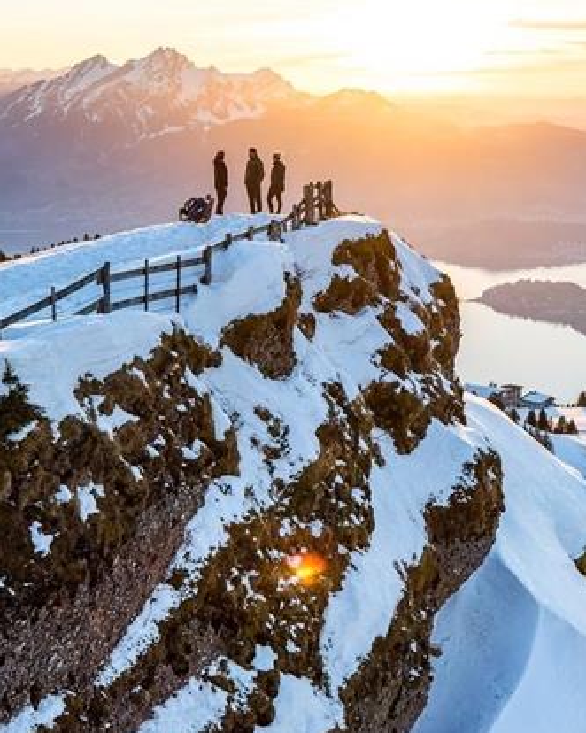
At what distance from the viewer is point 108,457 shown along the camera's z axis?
14.8 meters

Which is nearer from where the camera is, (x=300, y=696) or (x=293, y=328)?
(x=300, y=696)

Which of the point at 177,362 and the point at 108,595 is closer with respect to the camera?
the point at 108,595

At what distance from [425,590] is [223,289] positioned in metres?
9.57

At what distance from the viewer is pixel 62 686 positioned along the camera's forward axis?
43.1ft

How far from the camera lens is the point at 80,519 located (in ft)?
45.3

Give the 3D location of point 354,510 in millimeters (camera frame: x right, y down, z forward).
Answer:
(1537, 3506, 21088)

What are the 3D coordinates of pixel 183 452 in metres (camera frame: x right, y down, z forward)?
(-2.05, 1.62, 16.71)

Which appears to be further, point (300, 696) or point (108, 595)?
point (300, 696)

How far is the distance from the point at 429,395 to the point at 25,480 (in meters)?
17.1

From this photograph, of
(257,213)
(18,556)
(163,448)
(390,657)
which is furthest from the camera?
(257,213)

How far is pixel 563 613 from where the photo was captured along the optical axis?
25.0 metres

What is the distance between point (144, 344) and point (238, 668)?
6.27 m

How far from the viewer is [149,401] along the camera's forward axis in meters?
16.3

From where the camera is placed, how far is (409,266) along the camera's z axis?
32.9 m

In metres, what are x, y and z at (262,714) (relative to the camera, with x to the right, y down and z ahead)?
(-0.51, 6.34, 16.15)

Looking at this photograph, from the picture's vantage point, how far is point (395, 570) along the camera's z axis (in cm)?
2154

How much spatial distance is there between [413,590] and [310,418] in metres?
5.17

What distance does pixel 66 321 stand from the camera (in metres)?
16.5

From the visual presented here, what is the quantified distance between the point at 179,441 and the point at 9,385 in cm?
393

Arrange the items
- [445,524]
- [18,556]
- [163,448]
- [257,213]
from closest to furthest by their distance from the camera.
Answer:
1. [18,556]
2. [163,448]
3. [445,524]
4. [257,213]

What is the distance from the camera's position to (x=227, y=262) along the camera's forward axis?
71.7 ft

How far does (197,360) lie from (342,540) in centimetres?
550
